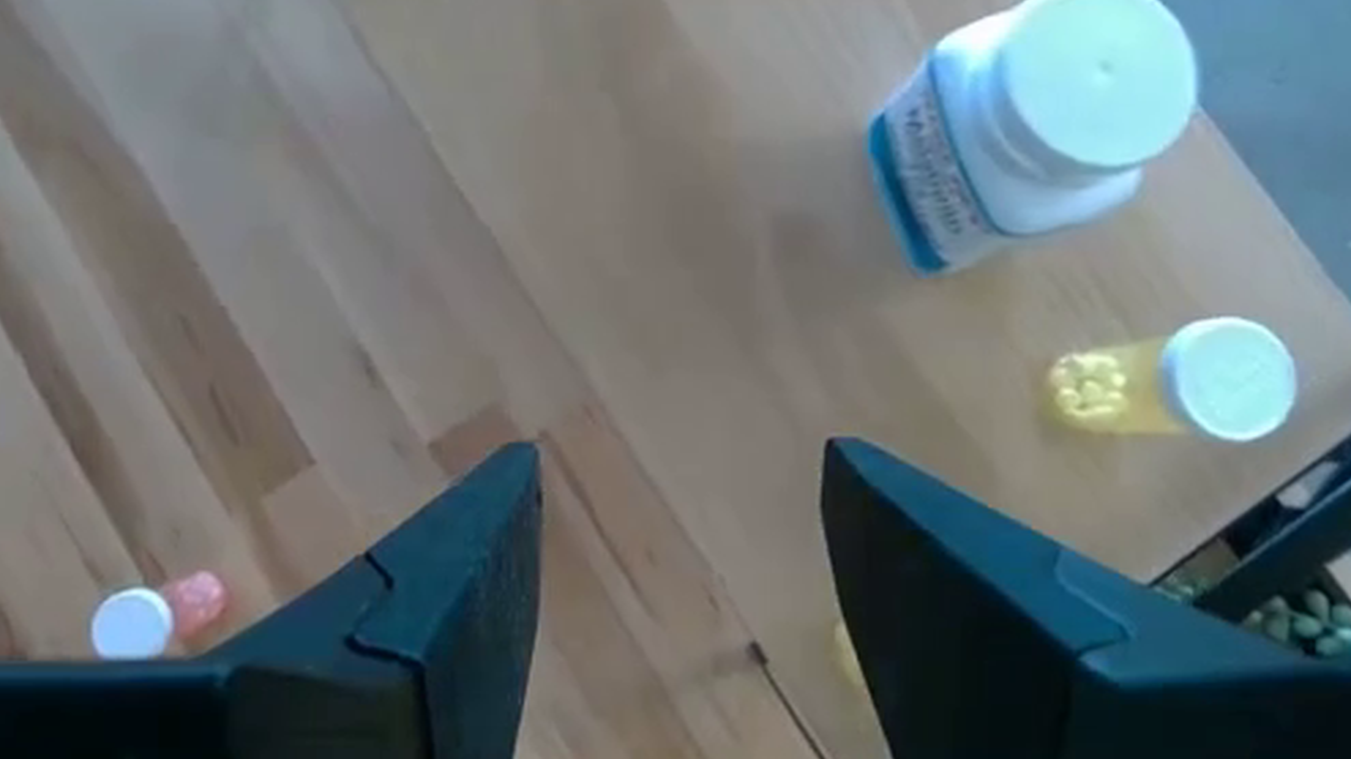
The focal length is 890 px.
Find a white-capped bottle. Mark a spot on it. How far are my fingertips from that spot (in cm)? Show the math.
Where the fingertips would meet: pixel (696, 477), depth ≈ 10.9 cm
White-capped bottle: pixel (1046, 99), depth ≈ 17.1 cm
Ahead = object depth - fingertip depth = 17.1 - 10.9 = 6.2 cm
Right of the fingertips ≈ 7.4 cm
Down from the fingertips ≈ -6.3 cm
Total distance = sqrt(ahead^2 + right^2 + down^2) = sqrt(6.2^2 + 7.4^2 + (-6.3)^2) = 11.5 cm
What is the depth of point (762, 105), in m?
0.253
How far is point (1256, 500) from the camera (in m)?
0.244
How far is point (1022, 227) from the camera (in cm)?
19.5
